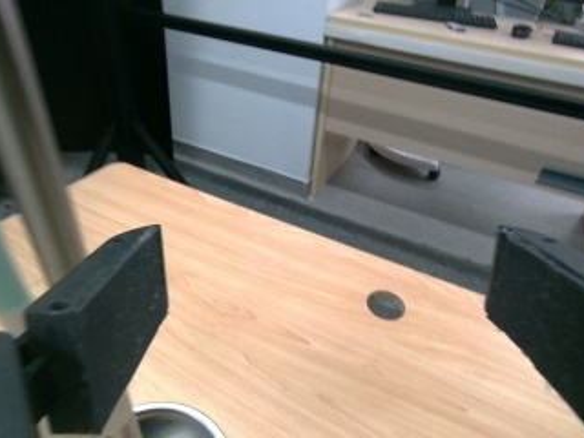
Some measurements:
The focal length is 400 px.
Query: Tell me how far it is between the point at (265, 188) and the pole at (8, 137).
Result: 1.70 m
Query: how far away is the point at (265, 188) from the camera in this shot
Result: 1.82 m
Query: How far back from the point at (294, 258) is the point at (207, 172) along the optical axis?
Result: 1.33 m
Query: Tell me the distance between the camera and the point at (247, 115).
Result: 1.69 m
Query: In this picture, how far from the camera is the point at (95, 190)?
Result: 0.67 m
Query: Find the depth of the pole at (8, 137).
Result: 0.13 m
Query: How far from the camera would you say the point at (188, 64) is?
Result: 1.68 m
